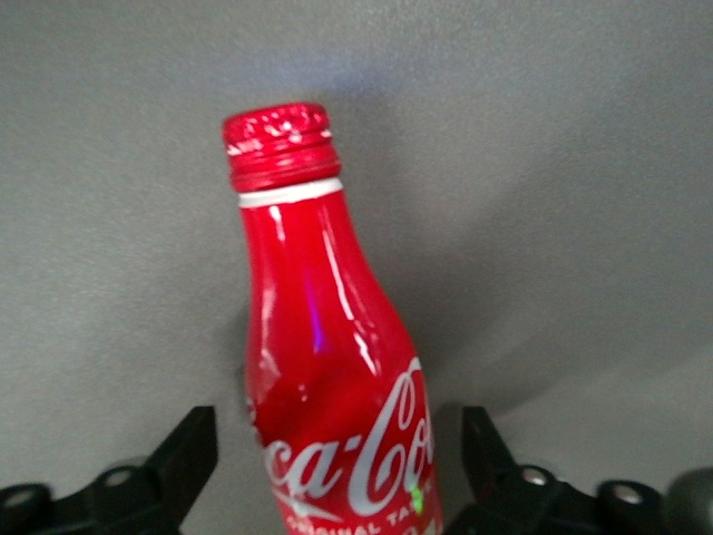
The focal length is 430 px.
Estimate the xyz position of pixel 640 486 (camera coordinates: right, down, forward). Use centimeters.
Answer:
(5.8, 4.6, 8.9)

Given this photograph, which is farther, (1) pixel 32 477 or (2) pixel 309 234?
(1) pixel 32 477

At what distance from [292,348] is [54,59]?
0.372 feet

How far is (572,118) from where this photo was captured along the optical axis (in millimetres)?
135

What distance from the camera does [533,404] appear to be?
0.16 meters

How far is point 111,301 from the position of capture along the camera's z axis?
0.478 feet

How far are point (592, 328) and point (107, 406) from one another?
0.18 m

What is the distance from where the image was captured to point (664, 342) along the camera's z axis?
0.506ft

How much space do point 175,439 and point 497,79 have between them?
14.3 cm

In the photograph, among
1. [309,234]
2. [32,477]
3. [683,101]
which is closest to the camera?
[309,234]

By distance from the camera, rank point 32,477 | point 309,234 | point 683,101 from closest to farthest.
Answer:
point 309,234
point 683,101
point 32,477

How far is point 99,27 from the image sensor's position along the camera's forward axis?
126 mm

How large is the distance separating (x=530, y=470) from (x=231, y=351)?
0.332ft

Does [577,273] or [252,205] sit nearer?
[252,205]

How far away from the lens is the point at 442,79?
0.432ft

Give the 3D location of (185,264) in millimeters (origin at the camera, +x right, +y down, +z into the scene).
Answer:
(-59, -1, 143)

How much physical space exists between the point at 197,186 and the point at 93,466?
0.376ft

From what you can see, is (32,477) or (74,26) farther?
(32,477)

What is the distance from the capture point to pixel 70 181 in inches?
5.36

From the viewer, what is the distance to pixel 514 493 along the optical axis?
3.55 inches

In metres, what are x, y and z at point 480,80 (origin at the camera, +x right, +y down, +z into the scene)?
(0.037, -0.058, 0.132)

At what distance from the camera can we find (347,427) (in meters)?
0.11

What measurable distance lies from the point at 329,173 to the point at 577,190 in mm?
85
